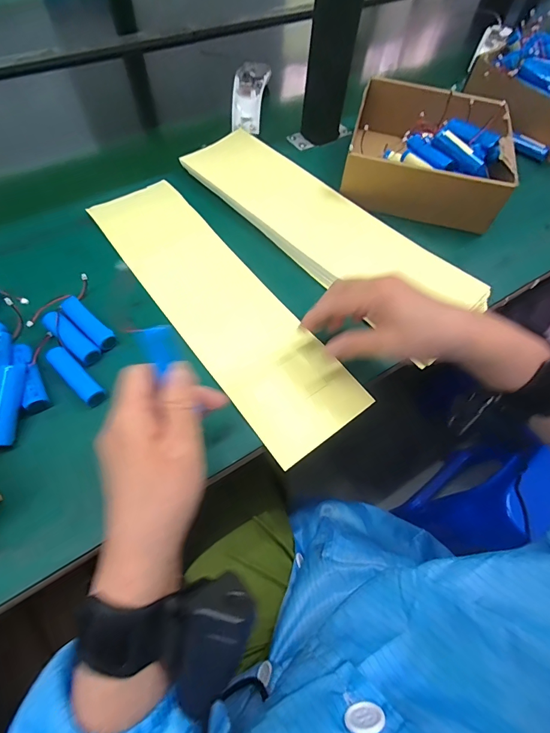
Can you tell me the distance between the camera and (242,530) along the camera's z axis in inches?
16.97

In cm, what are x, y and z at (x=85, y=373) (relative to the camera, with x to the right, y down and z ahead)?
(-17.5, 0.7, 33.9)

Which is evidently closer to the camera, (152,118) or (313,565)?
(313,565)

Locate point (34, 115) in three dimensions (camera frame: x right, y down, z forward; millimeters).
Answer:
(-928, -969, 1415)

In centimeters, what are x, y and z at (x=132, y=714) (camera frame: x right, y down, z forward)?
(-7.7, 18.9, 19.9)

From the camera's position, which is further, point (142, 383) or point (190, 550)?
point (190, 550)

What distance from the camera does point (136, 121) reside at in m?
1.227

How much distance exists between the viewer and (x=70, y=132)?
1499 millimetres

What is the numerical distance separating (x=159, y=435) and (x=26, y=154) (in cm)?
175.5

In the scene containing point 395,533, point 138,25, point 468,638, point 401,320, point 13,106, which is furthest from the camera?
point 13,106

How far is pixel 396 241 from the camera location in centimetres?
43.8

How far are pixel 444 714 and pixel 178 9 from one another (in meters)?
1.432

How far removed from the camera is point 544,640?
18.5 centimetres

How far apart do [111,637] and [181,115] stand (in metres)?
1.401

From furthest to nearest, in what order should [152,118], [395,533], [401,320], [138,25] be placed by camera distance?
[152,118], [138,25], [395,533], [401,320]

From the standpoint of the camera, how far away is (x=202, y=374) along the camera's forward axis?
350 mm

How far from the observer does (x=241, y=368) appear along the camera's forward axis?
1.185ft

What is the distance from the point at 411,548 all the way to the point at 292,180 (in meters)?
0.525

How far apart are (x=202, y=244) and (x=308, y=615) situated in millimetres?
422

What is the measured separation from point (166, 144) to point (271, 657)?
142.5 centimetres

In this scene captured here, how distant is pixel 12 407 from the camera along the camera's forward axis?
0.312 m

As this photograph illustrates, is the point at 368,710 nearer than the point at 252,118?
Yes

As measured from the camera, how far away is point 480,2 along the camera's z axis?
1620 mm
